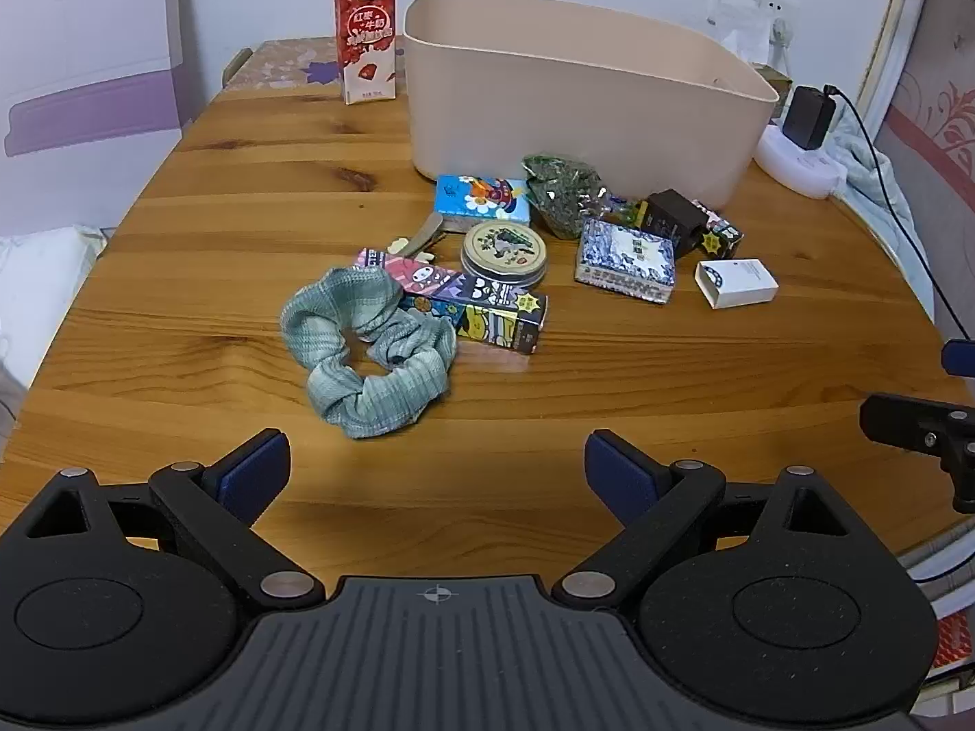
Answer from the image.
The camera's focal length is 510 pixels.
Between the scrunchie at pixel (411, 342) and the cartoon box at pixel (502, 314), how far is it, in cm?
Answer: 5.4
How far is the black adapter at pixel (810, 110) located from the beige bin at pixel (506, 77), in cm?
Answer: 39.5
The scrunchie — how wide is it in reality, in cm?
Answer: 8.0
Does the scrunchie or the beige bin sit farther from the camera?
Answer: beige bin
